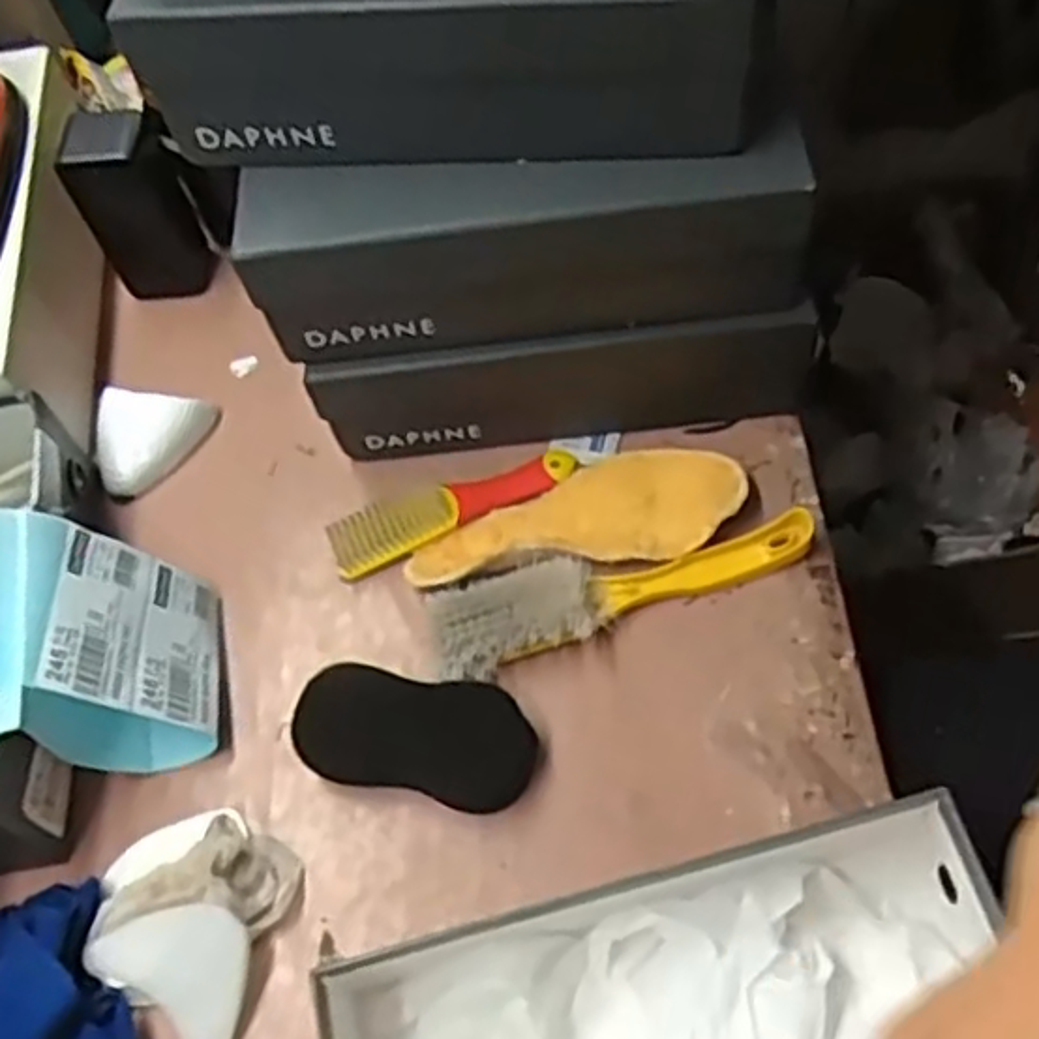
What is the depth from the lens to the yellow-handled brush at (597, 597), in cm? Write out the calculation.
Edge pixels: (433, 646), (817, 521)
Physical size parallel to the image plane ≈ 23.5 cm
Apparent size = √((817 - 433)² + (646 - 521)²) = 404 px
Focal length ≈ 1110 px
Distance from the camera = focal length · physical size / apparent size = 1110 · 23.5 / 404 = 64.6 cm
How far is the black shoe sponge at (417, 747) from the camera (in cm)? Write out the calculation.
Edge pixels: (295, 705), (542, 760)
Physical size parallel to the image plane ≈ 13.9 cm
Apparent size = √((542 - 295)² + (760 - 705)²) = 253 px
Distance from the camera = focal length · physical size / apparent size = 1110 · 13.9 / 253 = 61.0 cm
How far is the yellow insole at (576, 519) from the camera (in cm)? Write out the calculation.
Edge pixels: (415, 551), (737, 512)
Physical size parallel to the image plane ≈ 19.6 cm
Apparent size = √((737 - 415)² + (551 - 512)²) = 324 px
Distance from the camera = focal length · physical size / apparent size = 1110 · 19.6 / 324 = 67.1 cm
